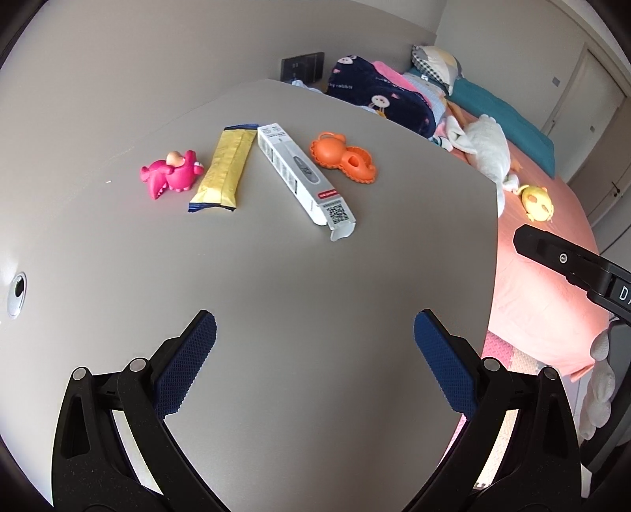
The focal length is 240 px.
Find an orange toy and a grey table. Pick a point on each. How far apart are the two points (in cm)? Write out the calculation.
Orange toy: pixel (343, 158), depth ≈ 24.9 cm
Grey table: pixel (316, 295), depth ≈ 18.8 cm
Offset across the image ≈ 13.9 cm
Depth offset = 24.9 - 18.8 = 6.1 cm
Total distance = sqrt(offset across the image^2 + depth offset^2) = sqrt(13.9^2 + 6.1^2) = 15.2 cm
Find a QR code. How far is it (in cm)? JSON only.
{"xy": [337, 212], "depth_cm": 20.4}
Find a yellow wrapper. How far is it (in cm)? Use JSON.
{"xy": [223, 171], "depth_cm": 21.8}
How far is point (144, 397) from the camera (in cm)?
4.8
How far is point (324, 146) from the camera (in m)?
0.248
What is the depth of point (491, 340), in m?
0.946
